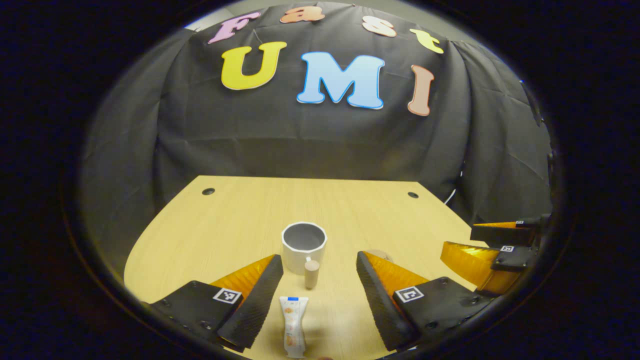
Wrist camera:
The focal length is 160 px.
Prompt: Which one is closer to the lens, the surface at column 279, row 204 or the surface at column 335, row 188, in this image?
Response: surface at column 279, row 204

Prompt: Along the viewing direction, how far away is the surface at column 348, row 143, in m?
Response: 0.674

Prompt: How far from the camera would you say the surface at column 416, row 96 is, in m?
Response: 0.532

Prompt: What's the depth of the surface at column 188, row 191 in this frame, in m?
Response: 0.520

Prompt: Of the surface at column 277, row 191 and the surface at column 293, row 230, which lies nearer to the camera?
Response: surface at column 293, row 230

Prompt: how far between the surface at column 277, row 191 and the surface at column 348, row 143
Measure in m.
Response: 0.381

